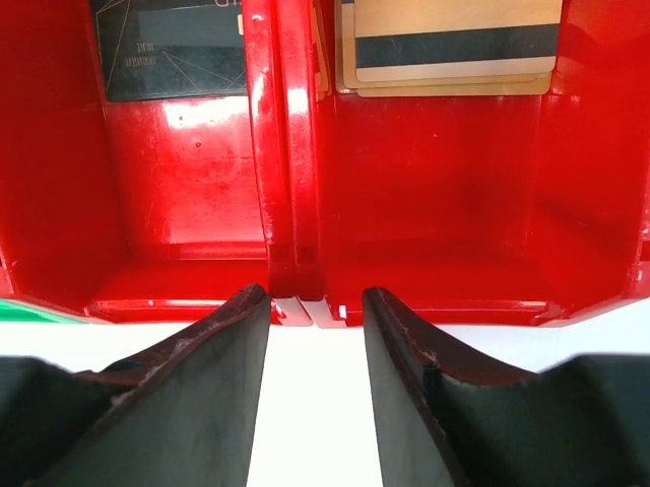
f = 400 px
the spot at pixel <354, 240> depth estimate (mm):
215
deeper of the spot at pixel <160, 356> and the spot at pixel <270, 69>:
spot at pixel <270, 69>
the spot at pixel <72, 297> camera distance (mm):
185
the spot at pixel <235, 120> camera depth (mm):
199
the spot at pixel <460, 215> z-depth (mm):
205
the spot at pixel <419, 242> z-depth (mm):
212
